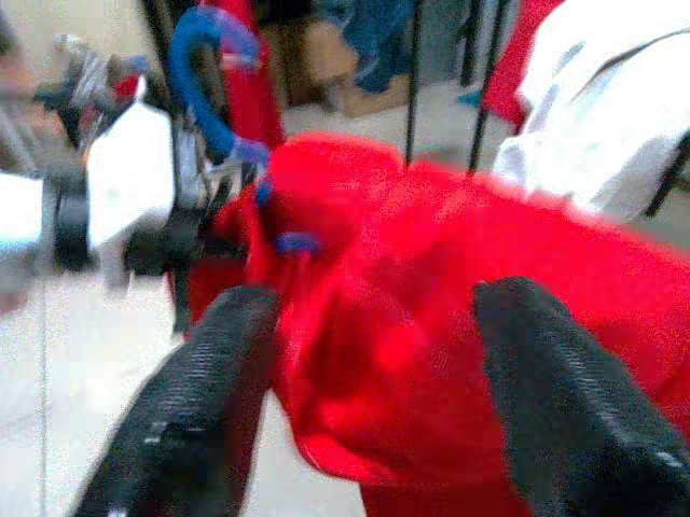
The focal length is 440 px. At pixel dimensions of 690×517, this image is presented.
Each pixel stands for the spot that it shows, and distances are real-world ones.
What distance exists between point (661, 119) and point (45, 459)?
115.1cm

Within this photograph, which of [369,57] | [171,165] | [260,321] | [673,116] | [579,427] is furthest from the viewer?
[369,57]

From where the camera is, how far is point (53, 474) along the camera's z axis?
0.866 m

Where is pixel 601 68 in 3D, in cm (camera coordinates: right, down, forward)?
(22.8, -16.8, 38.5)

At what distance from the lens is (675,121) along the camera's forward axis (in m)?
0.330

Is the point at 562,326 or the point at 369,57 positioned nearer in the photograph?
the point at 562,326

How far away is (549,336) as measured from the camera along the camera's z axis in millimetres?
72

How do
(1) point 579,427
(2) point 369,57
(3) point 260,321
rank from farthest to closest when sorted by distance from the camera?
(2) point 369,57, (3) point 260,321, (1) point 579,427

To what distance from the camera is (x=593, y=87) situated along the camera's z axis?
392 millimetres

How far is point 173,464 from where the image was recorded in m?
0.055

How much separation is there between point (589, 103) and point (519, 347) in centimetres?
40.2

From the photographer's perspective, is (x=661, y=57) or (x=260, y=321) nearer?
(x=260, y=321)

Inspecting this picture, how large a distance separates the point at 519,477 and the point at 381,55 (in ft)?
3.489

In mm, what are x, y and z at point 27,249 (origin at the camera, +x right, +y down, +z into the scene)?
(-144, -3, 195)

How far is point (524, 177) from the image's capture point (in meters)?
0.453

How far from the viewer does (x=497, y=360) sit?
90 mm

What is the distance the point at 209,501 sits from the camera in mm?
60

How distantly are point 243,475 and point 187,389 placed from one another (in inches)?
0.73

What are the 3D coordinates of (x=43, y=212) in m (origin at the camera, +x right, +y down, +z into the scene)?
(-0.136, -0.020, 0.194)

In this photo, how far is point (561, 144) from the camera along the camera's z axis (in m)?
0.417

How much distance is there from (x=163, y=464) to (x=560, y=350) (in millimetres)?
60

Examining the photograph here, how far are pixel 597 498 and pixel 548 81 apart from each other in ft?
1.475

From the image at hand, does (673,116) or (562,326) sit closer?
(562,326)
